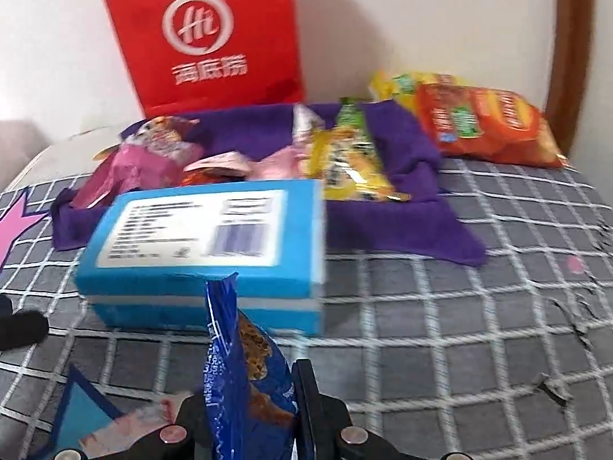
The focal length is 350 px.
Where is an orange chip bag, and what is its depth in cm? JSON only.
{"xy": [495, 125], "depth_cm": 29.6}
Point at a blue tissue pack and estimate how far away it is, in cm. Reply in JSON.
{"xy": [155, 247], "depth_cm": 19.8}
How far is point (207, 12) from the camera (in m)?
0.311
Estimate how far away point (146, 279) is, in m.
0.189
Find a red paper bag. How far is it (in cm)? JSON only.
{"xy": [202, 12], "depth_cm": 31.0}
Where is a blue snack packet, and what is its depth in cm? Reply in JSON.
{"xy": [249, 389], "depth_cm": 8.8}
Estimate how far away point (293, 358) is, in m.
0.197
